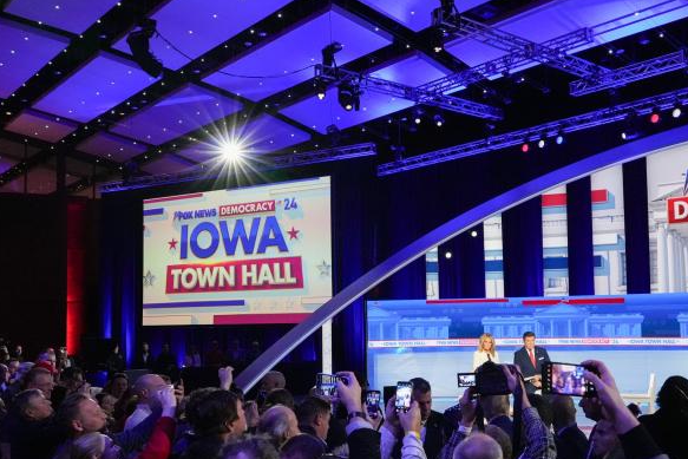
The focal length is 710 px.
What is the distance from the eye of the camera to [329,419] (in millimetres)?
3727

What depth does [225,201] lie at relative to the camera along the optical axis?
13300 millimetres

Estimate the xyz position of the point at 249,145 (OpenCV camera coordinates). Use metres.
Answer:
(-1.81, -1.60, 14.09)

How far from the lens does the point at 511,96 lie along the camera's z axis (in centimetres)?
1076

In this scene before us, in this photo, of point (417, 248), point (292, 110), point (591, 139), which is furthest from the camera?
point (292, 110)

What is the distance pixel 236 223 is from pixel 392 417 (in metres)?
10.8

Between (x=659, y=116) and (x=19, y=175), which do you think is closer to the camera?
(x=659, y=116)

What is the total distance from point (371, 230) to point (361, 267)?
29.3 inches

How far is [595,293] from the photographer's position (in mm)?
10258

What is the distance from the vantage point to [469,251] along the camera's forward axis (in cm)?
1189

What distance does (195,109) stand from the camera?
12883 millimetres

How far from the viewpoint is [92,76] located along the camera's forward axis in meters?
12.0

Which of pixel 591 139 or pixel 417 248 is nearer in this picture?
pixel 417 248

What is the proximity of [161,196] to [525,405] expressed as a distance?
12.4 meters

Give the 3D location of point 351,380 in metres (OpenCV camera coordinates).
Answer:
(0.03, 0.57, 2.65)

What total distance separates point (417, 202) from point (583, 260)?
332 cm

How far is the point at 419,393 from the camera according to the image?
3690mm

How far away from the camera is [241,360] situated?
12.9 m

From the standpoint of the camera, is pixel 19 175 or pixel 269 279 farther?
pixel 19 175

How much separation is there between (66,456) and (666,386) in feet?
8.26

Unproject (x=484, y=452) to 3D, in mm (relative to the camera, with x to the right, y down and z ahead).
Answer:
(399, 634, 1975)

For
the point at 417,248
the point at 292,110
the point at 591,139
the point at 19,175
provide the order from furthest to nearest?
the point at 19,175 → the point at 292,110 → the point at 591,139 → the point at 417,248

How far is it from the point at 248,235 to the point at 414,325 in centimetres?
367
